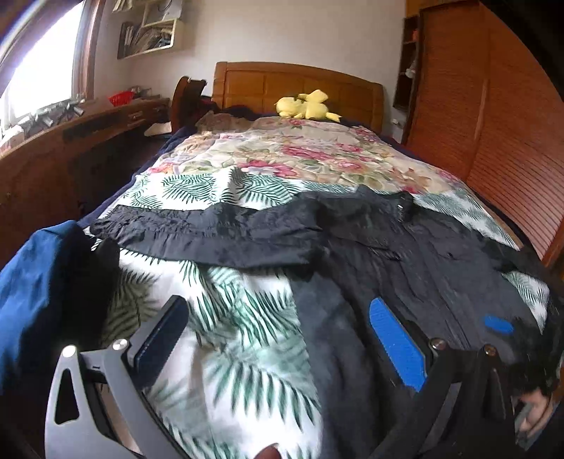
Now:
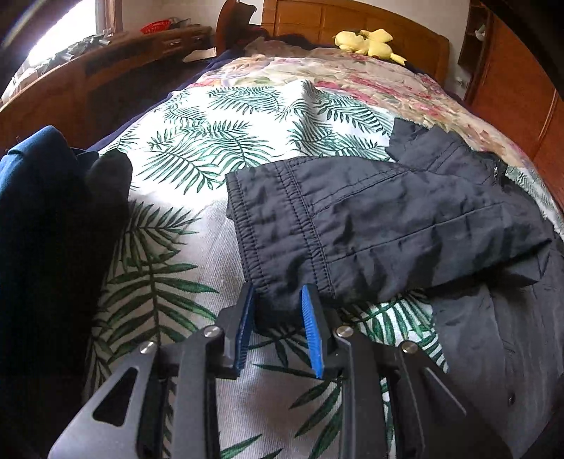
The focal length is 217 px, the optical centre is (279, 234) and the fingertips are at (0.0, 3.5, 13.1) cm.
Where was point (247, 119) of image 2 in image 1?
[189, 207]
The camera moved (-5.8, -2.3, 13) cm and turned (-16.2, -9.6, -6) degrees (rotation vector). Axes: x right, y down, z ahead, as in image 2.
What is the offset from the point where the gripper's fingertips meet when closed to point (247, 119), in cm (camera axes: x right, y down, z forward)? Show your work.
Same point in image 1: (189, 207)
Lens distortion: too large to triangulate
Depth by eye ≈ 26.6 cm
Right of the camera ≈ -4.3 cm
Down from the camera ≈ -15.9 cm
From the fingertips = (right, down, depth) - fingertips = (-4.3, -15.9, 26.6) - (0.0, 3.5, 13.1) = (-4.3, -19.4, 13.5) cm
Between the fingers? no
